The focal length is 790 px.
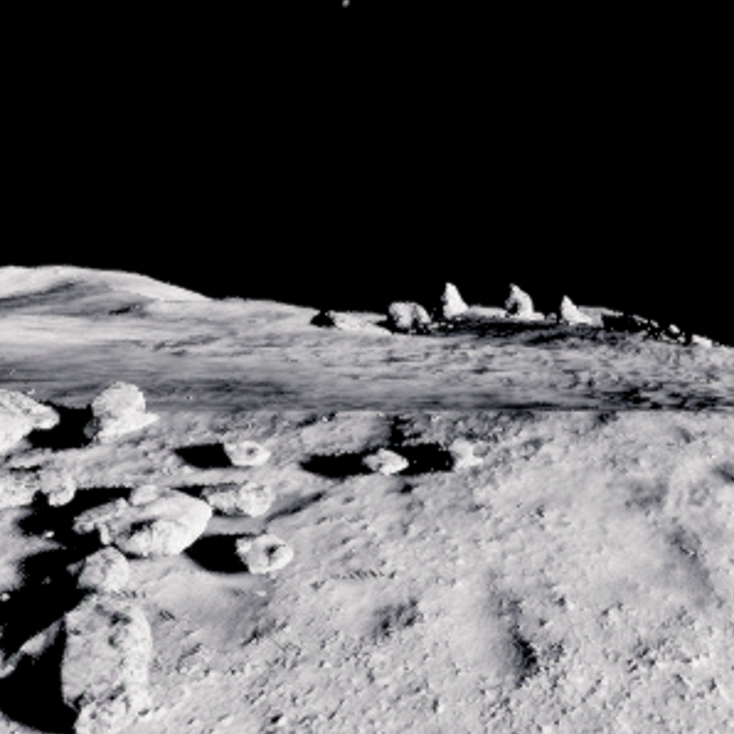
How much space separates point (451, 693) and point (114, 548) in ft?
10.9

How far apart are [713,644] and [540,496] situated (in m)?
2.62

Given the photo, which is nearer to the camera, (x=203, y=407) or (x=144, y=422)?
(x=144, y=422)

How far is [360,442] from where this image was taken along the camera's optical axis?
9.69 m

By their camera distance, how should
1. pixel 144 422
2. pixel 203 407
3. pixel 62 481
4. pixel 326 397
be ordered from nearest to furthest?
1. pixel 62 481
2. pixel 144 422
3. pixel 203 407
4. pixel 326 397

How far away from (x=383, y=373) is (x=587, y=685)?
16.4 meters

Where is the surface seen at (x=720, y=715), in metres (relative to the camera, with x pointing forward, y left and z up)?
(5.50, -2.52, -2.51)

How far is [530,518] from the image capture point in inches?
320

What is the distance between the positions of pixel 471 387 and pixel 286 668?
14001 mm

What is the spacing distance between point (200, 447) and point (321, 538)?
2373mm

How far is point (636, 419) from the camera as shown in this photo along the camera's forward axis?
11.3 meters

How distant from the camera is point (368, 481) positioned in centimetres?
867

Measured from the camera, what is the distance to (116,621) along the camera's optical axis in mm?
5435

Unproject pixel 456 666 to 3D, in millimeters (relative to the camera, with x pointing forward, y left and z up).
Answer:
(5804, -673, -2276)

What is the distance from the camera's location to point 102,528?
268 inches

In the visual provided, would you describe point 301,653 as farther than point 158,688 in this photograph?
Yes

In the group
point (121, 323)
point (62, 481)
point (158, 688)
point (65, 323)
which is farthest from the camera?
point (121, 323)

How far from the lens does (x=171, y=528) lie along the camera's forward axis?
6.78 meters

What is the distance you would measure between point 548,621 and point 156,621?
3.17m

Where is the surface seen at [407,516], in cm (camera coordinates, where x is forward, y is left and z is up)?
(798, -41, -156)

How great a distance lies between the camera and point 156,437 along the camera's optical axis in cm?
929

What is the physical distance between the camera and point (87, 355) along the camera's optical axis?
1973 cm

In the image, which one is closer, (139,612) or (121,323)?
(139,612)
